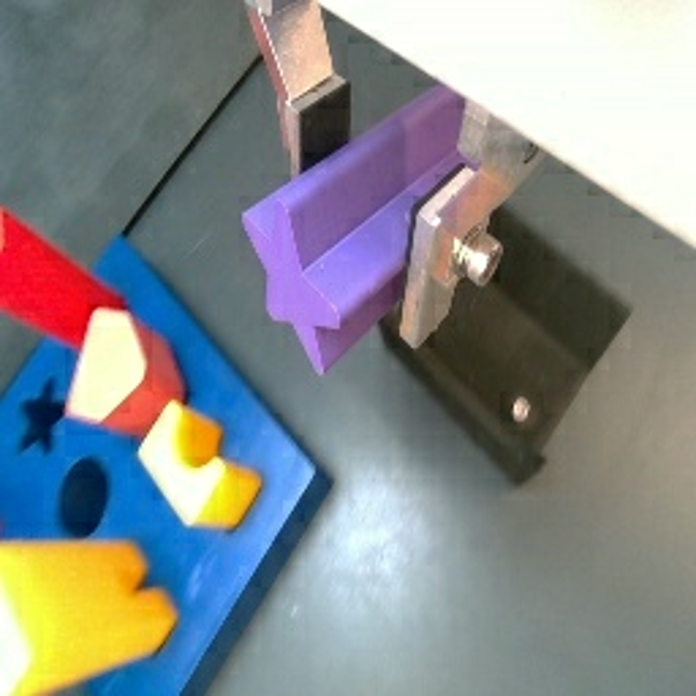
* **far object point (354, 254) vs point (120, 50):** point (120, 50)
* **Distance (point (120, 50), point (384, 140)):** 355 millimetres
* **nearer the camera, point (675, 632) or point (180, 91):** point (675, 632)
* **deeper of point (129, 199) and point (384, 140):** point (129, 199)
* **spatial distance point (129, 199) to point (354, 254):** 353 millimetres
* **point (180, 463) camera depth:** 232 millimetres
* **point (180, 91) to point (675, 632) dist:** 489 millimetres
